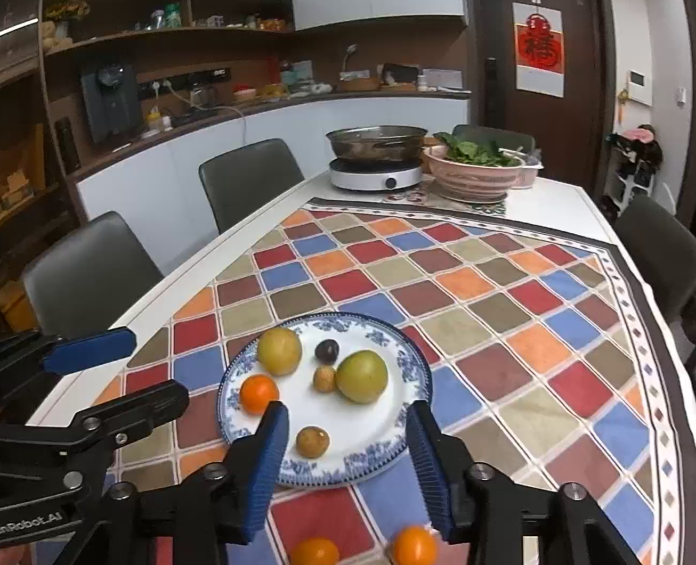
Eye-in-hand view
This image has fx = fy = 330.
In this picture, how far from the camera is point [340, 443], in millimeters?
Approximately 264 millimeters.

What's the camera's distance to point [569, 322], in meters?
Approximately 0.368 meters.

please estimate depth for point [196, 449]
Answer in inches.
Approximately 10.5 inches.

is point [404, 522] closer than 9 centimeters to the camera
Nope.

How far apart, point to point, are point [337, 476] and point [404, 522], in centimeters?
Approximately 6.7 centimeters.

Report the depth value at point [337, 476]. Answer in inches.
Approximately 9.0 inches.

